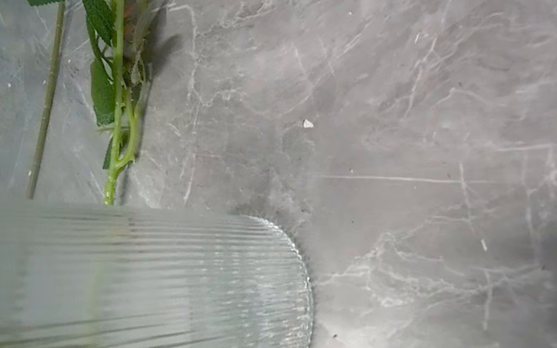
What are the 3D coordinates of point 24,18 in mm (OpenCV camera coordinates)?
(-232, -134, 447)

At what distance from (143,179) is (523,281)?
0.231 m

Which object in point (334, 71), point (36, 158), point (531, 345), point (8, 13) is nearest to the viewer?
point (531, 345)

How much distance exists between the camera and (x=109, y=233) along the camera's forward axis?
5.69 inches

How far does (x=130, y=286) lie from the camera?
0.458 ft

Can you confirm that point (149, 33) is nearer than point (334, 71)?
No

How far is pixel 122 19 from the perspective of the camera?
28.7 cm

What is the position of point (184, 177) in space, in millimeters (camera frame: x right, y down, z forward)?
(-53, 3, 258)

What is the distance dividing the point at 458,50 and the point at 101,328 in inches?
6.21

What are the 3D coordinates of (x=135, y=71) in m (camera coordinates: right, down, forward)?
(-0.088, -0.061, 0.289)

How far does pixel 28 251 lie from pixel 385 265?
0.395ft

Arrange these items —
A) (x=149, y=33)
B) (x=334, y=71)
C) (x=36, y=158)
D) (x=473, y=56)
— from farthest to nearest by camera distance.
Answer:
(x=36, y=158) → (x=149, y=33) → (x=334, y=71) → (x=473, y=56)

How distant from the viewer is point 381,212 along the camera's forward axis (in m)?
0.169

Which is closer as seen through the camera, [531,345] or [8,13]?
[531,345]

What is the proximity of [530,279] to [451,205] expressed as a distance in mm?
38

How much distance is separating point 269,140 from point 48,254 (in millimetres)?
115

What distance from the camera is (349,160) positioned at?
184 mm

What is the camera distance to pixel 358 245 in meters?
0.173

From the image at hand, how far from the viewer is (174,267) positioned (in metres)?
0.151

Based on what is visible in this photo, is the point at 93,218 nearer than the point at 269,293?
Yes

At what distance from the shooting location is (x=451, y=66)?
160 mm

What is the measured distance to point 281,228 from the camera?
0.666 ft

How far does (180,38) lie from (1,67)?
276mm
